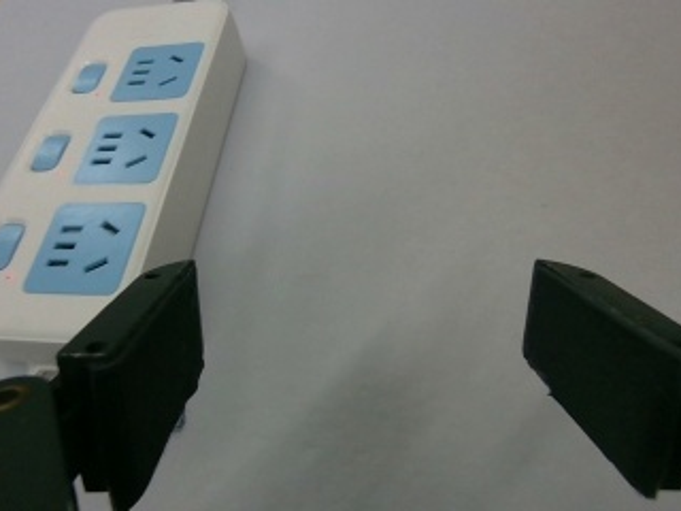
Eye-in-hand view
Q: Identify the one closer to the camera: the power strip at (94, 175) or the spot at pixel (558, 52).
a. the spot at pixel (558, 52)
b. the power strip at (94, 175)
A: b
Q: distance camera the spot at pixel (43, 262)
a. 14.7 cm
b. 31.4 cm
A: a
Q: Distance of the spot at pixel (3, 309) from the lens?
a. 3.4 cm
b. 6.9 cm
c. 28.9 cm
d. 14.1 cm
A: d
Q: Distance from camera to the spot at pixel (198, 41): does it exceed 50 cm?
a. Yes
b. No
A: b
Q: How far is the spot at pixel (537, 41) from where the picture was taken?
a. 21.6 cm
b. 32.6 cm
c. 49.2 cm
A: a
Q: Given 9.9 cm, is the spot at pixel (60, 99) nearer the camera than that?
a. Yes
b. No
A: b
